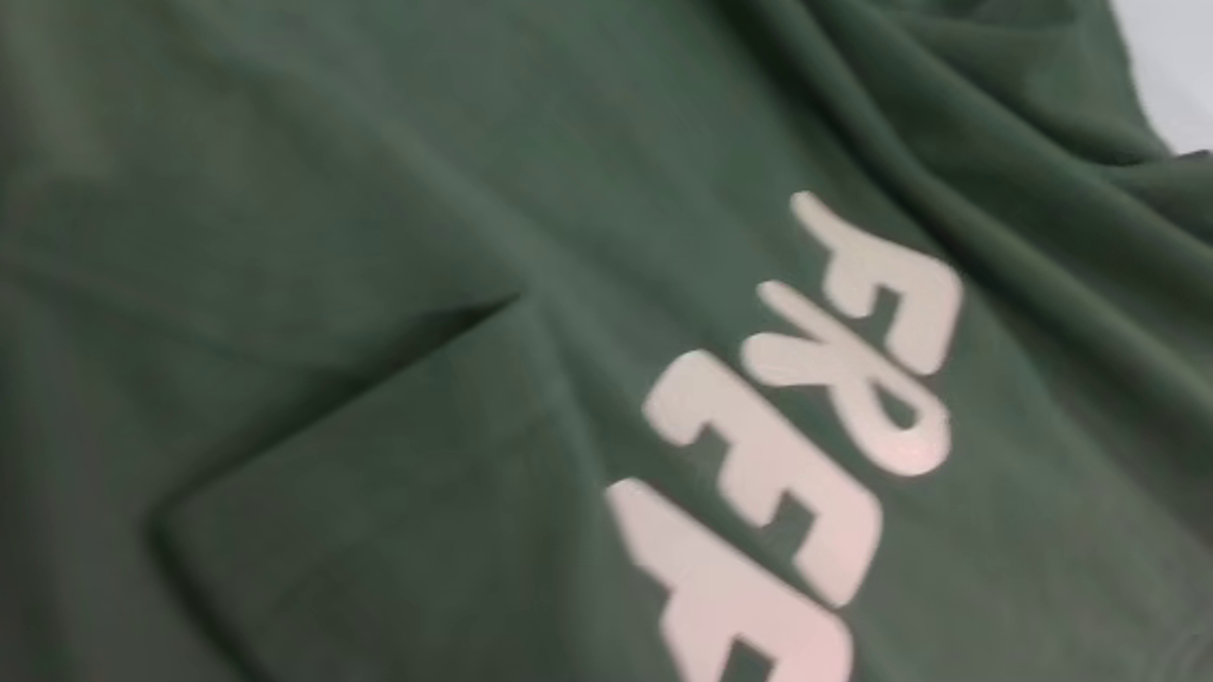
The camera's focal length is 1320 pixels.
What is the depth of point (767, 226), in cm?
31.2
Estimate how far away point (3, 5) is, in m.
0.242
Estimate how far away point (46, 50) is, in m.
0.241
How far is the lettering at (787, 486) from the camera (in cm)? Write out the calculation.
Actual size ≈ 5.3 cm
Opposite edges: (669, 368), (867, 566)
Size in pixels = √((867 - 669)² + (566 - 368)²) = 280 px
Depth = focal length × actual size / size in pixels = 1320 × 5.3 / 280 = 25.0 cm
